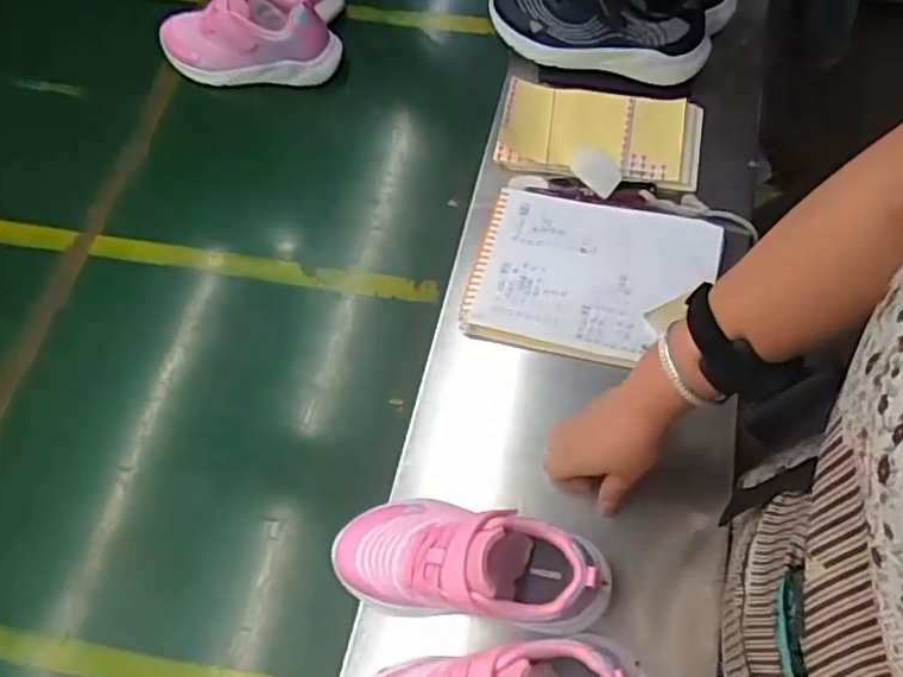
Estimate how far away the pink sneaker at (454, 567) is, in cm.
50.8
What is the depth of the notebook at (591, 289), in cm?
64.6
